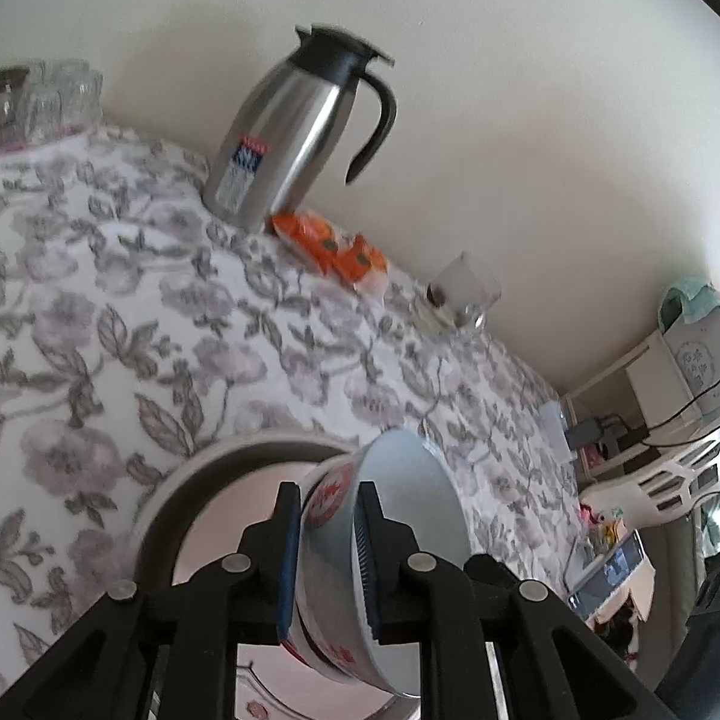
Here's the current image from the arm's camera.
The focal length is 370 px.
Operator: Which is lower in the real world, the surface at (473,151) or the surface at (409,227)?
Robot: The surface at (409,227).
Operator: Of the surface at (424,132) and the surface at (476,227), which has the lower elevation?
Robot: The surface at (476,227).
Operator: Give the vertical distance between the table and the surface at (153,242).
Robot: 0mm.
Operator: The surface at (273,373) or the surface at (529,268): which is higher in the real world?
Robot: The surface at (529,268).
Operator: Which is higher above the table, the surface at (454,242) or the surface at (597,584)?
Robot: The surface at (454,242).
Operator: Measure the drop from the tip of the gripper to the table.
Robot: 152mm.
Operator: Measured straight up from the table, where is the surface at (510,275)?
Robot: 101mm.
